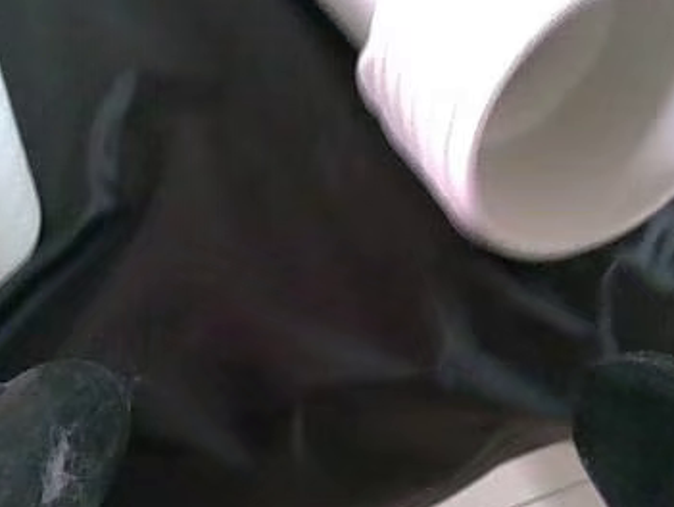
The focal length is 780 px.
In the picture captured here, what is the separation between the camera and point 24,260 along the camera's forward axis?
0.125 metres

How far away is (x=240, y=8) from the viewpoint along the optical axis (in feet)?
0.551

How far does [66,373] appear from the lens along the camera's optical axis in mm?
85

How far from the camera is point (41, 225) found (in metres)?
0.131

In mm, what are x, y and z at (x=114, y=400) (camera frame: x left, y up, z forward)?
(27, -17, 90)

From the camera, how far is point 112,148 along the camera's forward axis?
144 millimetres

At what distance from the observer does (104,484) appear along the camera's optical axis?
87 mm

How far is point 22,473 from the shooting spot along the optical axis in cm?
6.8

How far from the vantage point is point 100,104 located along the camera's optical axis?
0.150 meters

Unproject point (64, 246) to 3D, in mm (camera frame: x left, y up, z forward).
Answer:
(46, 1, 129)

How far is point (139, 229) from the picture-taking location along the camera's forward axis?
0.454 ft
